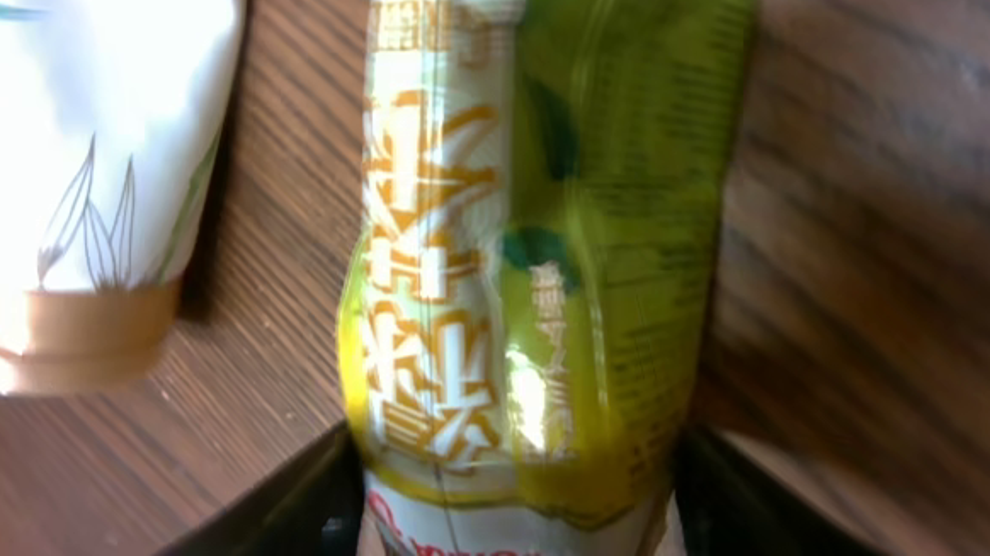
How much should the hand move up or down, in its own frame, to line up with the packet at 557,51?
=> up 6.5cm
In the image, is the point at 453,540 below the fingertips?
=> yes
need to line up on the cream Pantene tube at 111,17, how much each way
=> left 8.6cm / up 6.7cm
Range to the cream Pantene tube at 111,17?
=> about 11.5cm
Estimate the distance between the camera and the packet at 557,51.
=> about 6.6cm
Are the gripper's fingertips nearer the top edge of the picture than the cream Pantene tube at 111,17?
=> no
